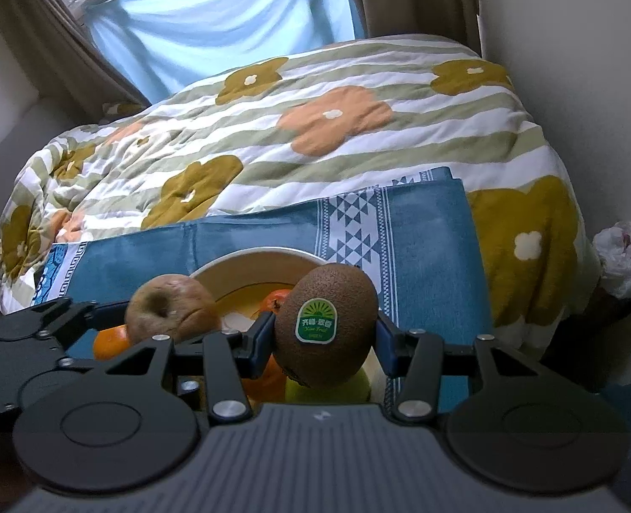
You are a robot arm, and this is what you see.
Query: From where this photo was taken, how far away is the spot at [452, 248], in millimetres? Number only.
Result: 246
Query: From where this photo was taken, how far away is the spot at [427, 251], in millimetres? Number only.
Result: 255
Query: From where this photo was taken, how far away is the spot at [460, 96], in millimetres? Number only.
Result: 650
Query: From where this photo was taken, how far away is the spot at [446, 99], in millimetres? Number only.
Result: 667
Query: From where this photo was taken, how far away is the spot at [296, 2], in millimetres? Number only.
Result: 1100
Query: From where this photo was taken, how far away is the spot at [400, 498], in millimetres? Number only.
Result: 36
